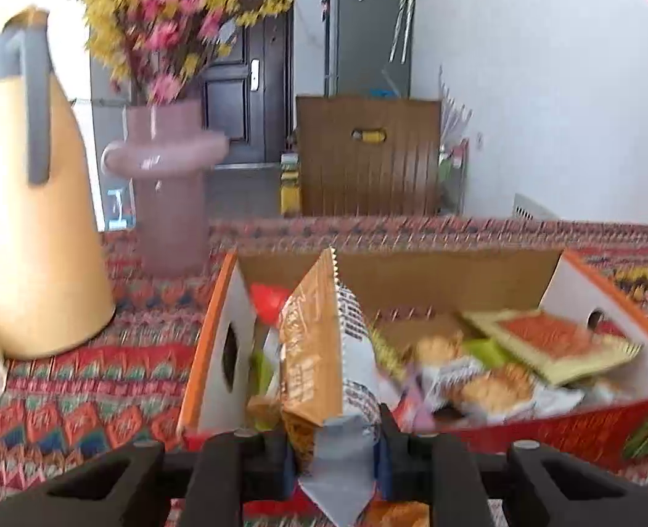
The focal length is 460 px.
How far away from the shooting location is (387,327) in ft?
1.372

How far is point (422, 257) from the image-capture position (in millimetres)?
415

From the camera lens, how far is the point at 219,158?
50.7 cm

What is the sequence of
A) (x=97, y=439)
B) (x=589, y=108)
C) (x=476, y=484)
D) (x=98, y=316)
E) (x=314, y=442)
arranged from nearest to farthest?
(x=476, y=484), (x=314, y=442), (x=97, y=439), (x=98, y=316), (x=589, y=108)

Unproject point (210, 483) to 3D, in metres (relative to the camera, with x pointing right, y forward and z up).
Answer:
(-0.021, 0.075, -0.040)

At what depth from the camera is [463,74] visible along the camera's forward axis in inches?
81.00

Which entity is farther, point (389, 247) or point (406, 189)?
point (406, 189)

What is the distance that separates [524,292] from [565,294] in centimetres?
4.4

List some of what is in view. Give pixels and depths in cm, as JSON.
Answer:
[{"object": "yellow thermos", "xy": [32, 210], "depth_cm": 32.1}, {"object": "red cardboard box", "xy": [553, 429], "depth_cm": 21.0}, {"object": "pink vase", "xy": [168, 179], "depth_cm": 48.3}]

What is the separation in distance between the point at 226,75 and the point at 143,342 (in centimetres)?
459.4

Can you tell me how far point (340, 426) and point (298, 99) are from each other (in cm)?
119.5

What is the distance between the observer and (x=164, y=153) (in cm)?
46.5

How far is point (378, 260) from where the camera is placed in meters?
0.414

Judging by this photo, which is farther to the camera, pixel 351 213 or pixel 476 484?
pixel 351 213

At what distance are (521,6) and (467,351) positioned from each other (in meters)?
1.616

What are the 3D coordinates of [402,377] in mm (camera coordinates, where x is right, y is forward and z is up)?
(49, 279, -71)

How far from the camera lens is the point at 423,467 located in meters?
0.092

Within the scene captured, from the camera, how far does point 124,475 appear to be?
7.7 cm
